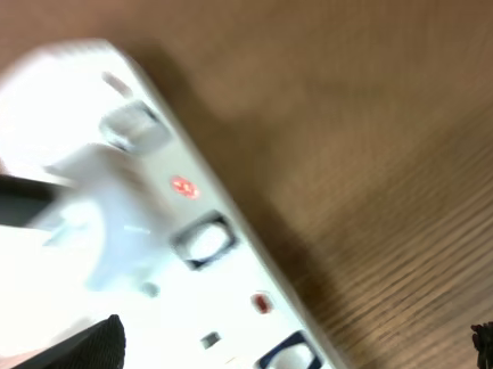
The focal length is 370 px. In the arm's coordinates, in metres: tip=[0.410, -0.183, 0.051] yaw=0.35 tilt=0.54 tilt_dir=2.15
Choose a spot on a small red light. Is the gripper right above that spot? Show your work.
Small red light: at (186, 188)
Spot straight below the gripper: (321, 302)
Offset right in the picture: about -0.052 m
Offset up in the picture: about 0.045 m
Picture right, in the arm's axes = (cos(yaw), sin(yaw)) = (cos(0.35), sin(0.35)) = (0.939, 0.343)
Picture up, in the arm's axes = (-sin(yaw), cos(yaw)) = (-0.343, 0.939)
Move = offset right * picture right + offset up * picture up = -0.052 * (0.939, 0.343) + 0.045 * (-0.343, 0.939) = (-0.064, 0.024) m
Goal = tip + move = (0.410, -0.183) + (-0.064, 0.024) = (0.346, -0.159) m
Distance to move = sqrt((-0.064)^2 + 0.024^2) = 0.068 m
Lined up (within 0.02 m)? 0.068 >= 0.02, so no
